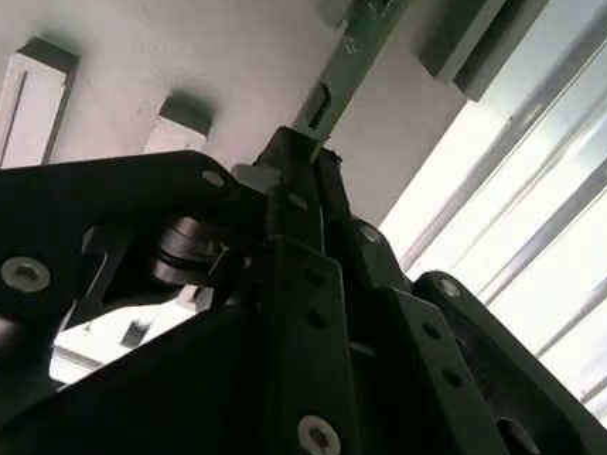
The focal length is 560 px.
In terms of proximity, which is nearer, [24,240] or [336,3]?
[24,240]

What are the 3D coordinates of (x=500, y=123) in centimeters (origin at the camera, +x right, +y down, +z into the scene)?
(6.9, -3.7, 20.0)

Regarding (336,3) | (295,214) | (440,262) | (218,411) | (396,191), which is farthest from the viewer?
(440,262)

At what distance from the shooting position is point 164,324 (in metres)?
0.25

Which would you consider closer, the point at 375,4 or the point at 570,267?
the point at 375,4

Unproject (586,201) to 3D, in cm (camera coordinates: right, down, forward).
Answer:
(10.6, -1.0, 21.9)

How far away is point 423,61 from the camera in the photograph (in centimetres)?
17.2

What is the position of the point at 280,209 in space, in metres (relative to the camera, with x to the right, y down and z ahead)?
(-0.005, -0.004, 0.114)

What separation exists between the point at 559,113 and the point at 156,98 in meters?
0.14

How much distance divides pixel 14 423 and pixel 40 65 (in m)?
0.14

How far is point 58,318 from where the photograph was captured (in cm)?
6.8

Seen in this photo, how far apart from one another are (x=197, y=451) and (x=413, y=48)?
146 mm

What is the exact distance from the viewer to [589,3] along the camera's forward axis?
0.18 metres

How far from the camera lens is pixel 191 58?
0.17 metres

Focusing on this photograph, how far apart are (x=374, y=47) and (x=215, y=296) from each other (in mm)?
83

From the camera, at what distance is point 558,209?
0.723 feet

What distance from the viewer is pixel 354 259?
11.8cm

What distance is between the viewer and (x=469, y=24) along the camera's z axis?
0.501 ft

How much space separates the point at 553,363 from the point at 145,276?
221mm

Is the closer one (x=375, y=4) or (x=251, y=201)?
(x=251, y=201)

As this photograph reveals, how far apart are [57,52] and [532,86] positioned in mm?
157

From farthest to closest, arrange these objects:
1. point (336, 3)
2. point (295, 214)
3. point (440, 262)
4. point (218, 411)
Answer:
point (440, 262), point (336, 3), point (295, 214), point (218, 411)

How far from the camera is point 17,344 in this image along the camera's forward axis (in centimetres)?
6.5
